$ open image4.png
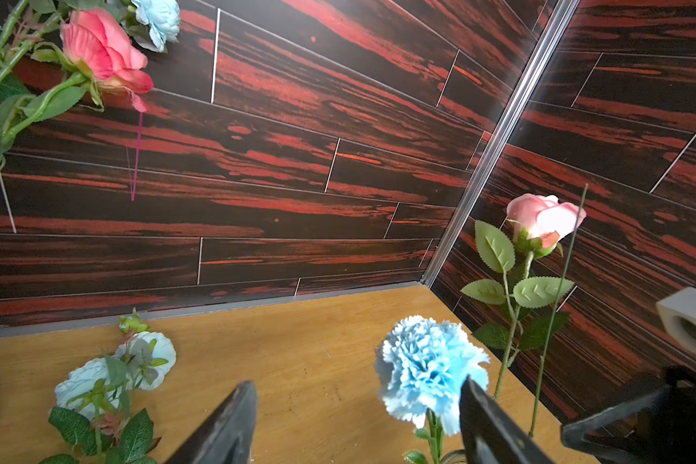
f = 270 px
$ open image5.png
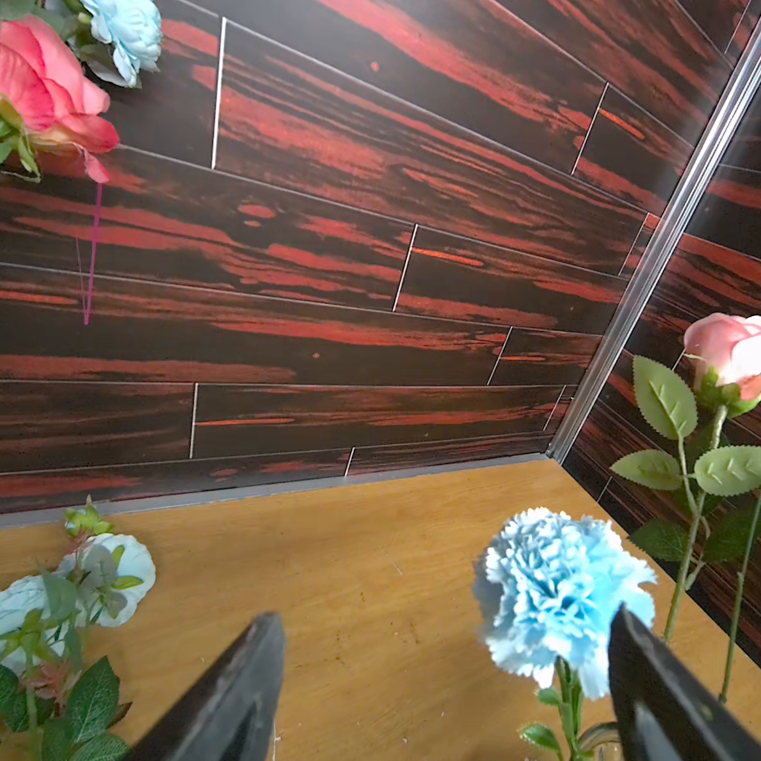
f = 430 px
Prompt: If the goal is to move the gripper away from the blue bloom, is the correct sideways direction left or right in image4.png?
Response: right

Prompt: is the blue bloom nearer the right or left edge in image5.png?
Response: left

